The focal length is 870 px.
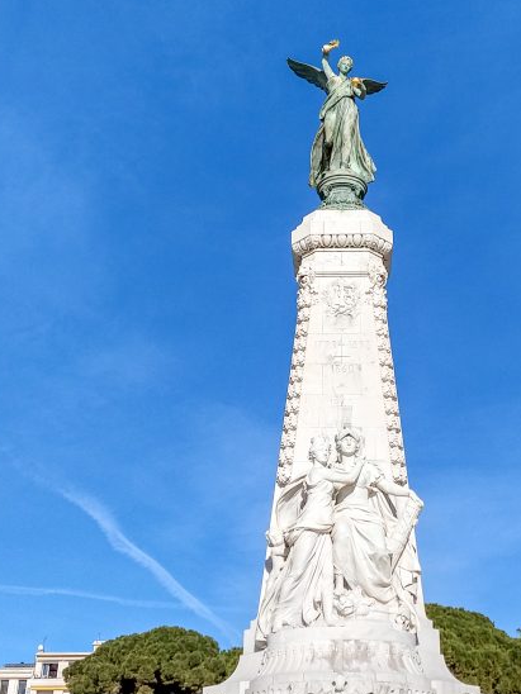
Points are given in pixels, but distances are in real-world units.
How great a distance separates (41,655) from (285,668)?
6648 centimetres

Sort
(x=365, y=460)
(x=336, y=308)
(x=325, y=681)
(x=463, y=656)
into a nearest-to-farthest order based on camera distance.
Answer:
(x=325, y=681), (x=365, y=460), (x=336, y=308), (x=463, y=656)

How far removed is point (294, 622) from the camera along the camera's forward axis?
10.6 meters

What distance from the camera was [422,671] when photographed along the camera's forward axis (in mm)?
10496

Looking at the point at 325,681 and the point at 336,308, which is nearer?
the point at 325,681

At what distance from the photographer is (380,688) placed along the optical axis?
32.1 feet

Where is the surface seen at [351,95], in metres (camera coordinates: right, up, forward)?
(1.73, 4.72, 16.04)

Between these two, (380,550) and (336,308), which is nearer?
(380,550)

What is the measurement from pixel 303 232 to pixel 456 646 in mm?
24815

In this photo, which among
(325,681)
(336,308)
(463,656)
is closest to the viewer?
(325,681)

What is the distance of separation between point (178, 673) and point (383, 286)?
30057 millimetres

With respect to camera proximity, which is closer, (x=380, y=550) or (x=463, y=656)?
(x=380, y=550)

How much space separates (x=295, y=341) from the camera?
14.0 m

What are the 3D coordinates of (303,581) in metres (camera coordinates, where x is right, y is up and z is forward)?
(0.55, -2.88, 10.78)

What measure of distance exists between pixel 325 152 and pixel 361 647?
9145 millimetres

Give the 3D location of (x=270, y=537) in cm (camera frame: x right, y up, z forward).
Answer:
(17, -264, 1217)

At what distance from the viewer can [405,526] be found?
37.3 feet

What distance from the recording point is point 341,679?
384 inches

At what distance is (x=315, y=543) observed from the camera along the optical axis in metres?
10.9

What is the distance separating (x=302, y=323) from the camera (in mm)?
13950

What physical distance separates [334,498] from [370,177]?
22.4ft

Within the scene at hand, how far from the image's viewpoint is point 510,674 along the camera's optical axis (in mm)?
33762

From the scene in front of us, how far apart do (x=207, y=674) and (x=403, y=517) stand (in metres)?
31.0
